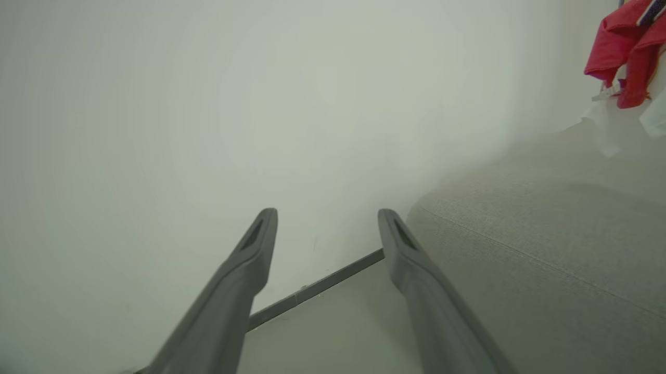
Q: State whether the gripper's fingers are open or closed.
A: Open
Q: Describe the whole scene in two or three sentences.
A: A tilted view shows a plain pale wall meeting a light floor along a dark baseboard, with a grey upholstered piece of furniture, likely a sofa, on the right. Something red and some whitish, thin material are partly visible at the upper right. Two grey gripper fingers reach in from the bottom of the view.
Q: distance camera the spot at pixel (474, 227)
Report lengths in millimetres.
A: 459 millimeters
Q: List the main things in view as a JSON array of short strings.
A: ["white wall", "dark baseboard", "pale floor", "grey upholstered furniture", "red fabric item", "white translucent material", "gripper fingers"]
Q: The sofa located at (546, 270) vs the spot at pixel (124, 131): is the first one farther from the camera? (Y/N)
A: N
